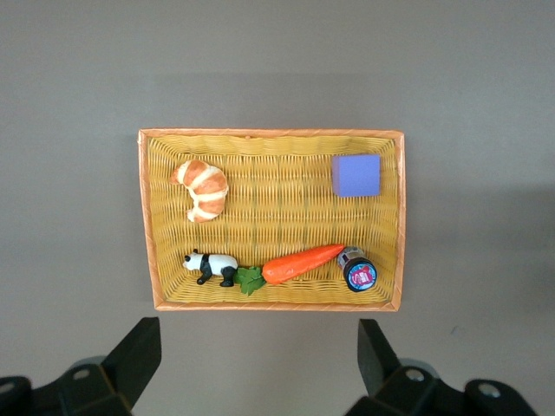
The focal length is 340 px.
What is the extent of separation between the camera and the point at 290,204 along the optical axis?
56.6cm

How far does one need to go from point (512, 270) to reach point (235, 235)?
0.496m

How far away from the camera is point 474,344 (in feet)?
2.022

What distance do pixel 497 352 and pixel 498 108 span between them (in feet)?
1.441

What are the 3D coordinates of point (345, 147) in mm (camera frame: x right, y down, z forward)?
(103, -101, 529)

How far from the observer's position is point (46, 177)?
560 millimetres

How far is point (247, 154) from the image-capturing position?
55.2 centimetres

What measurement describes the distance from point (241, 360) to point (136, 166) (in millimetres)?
391

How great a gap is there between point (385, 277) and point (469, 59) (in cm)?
37.7

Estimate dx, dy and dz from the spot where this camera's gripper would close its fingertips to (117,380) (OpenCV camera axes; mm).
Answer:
(-45, -5, -51)

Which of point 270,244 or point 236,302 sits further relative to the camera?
point 270,244

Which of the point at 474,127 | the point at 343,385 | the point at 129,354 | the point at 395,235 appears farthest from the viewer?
the point at 343,385

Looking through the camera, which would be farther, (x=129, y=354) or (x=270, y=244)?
(x=270, y=244)

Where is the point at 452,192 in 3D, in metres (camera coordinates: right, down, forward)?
(0.293, -0.032, 0.570)

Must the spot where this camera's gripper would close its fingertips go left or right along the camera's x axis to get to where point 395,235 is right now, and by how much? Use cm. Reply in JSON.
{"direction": "right", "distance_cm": 18.7}

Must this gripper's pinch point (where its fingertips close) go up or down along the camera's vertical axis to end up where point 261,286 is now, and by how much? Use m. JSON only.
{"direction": "down", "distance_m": 0.063}

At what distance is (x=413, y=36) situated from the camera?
0.530 metres

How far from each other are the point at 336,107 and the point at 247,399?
553 millimetres

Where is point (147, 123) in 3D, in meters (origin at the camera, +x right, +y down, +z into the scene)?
(-0.217, -0.145, 0.548)

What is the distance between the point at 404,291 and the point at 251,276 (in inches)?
10.82

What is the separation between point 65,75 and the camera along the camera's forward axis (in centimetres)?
53.4

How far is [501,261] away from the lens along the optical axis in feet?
1.937

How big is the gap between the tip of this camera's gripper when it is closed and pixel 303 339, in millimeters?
481

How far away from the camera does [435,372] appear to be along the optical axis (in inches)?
24.59

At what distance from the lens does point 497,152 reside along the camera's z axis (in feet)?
1.838

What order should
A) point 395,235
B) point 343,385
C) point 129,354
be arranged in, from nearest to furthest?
point 129,354 < point 395,235 < point 343,385

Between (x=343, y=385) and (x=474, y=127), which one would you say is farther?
(x=343, y=385)
